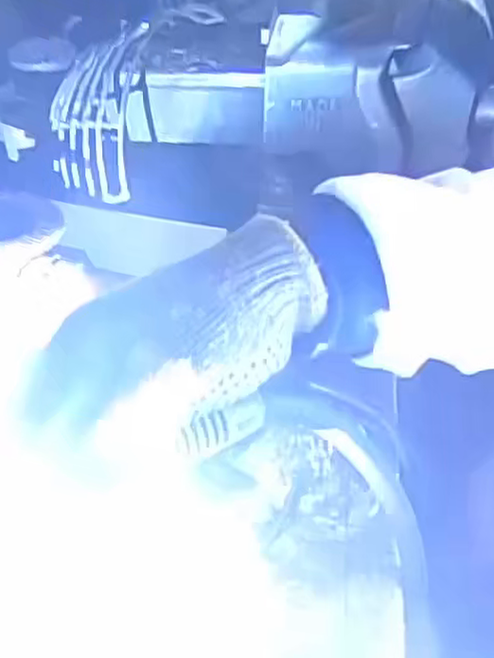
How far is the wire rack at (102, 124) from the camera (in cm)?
62.0
